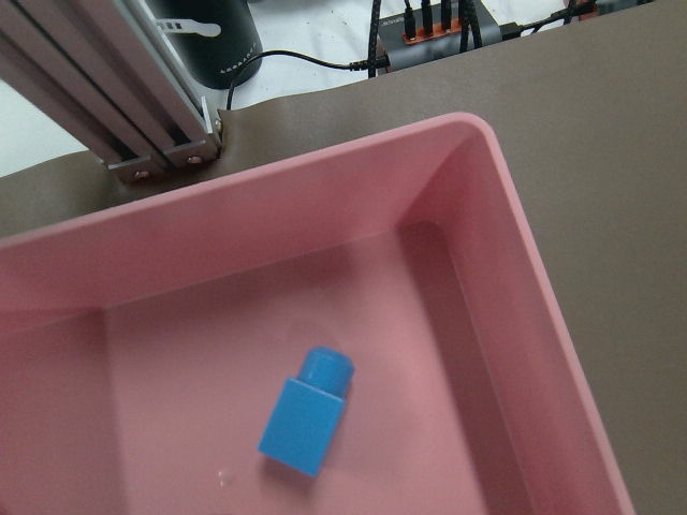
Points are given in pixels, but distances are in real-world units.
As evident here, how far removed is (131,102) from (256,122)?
0.287 feet

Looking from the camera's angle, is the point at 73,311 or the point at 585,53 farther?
the point at 585,53

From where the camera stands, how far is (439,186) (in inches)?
9.72

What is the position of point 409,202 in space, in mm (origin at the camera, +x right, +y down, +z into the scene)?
(34, -28, 262)

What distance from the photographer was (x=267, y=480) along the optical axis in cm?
26.3

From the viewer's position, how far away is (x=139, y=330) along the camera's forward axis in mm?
289

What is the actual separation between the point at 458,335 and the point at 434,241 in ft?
0.18

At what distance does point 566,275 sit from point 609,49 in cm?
15.1

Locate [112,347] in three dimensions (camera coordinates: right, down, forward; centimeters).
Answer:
(-13.5, 5.3, 28.8)

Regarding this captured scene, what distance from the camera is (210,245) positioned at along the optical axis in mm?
250

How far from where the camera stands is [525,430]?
0.24m

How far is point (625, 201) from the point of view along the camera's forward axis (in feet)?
0.94

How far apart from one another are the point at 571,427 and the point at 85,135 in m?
0.27

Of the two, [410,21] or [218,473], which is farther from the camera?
[410,21]

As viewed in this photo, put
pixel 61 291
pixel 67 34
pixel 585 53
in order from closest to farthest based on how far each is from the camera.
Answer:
pixel 67 34 < pixel 61 291 < pixel 585 53

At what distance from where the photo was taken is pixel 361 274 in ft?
0.94

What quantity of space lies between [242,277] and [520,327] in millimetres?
160

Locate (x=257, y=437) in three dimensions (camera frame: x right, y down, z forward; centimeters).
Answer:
(-4.8, 9.8, 26.9)

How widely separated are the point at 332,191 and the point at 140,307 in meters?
0.15

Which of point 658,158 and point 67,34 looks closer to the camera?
point 67,34

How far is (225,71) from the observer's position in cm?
43.1

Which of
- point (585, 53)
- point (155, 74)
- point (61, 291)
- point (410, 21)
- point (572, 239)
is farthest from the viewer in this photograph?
point (410, 21)

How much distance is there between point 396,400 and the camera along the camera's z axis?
0.880ft
